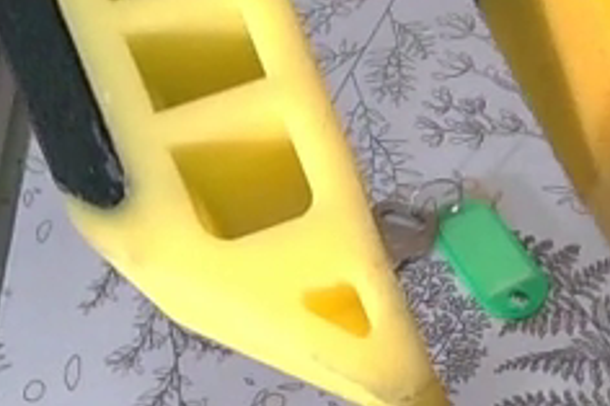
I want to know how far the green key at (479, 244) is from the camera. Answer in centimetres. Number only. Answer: 31.5
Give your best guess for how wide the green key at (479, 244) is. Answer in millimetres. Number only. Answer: 21
